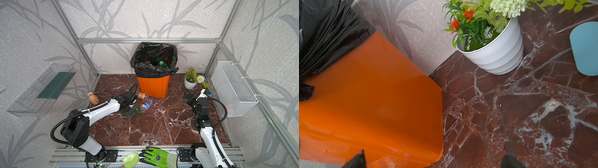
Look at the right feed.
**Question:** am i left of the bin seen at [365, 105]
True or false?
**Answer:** False.

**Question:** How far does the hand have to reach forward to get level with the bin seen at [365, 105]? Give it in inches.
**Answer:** Approximately 5.5 inches.

